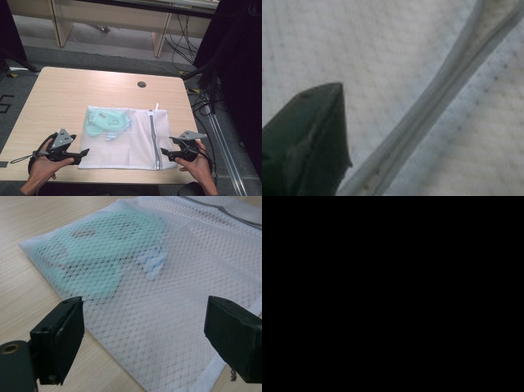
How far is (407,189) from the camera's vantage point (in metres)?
0.149

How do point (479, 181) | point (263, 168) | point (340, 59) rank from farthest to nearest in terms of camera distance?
point (340, 59) → point (479, 181) → point (263, 168)

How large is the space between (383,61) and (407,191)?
5.8 cm

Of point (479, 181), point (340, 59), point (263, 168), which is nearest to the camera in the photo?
point (263, 168)

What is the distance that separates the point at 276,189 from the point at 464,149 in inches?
3.70

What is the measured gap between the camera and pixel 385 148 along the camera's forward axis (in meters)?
0.159

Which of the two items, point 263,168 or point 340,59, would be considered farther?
point 340,59

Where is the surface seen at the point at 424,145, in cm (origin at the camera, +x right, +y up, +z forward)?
(1.3, -1.8, 15.6)

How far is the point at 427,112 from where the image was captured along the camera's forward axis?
16.2 centimetres

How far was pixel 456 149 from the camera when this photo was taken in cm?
15.2

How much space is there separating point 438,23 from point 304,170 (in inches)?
4.73

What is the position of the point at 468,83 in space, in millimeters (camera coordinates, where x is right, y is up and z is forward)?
(31, 6, 163)

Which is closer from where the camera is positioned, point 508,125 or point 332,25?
point 508,125

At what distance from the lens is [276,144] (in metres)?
0.074

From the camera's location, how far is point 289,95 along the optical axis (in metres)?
0.179

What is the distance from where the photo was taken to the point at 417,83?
0.169 m

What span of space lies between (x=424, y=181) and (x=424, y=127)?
22mm

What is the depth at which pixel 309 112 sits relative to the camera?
0.085 meters

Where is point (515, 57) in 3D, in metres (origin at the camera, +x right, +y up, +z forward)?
(0.050, 0.017, 0.163)

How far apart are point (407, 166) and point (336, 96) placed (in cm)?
6.7

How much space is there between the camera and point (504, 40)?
0.168m
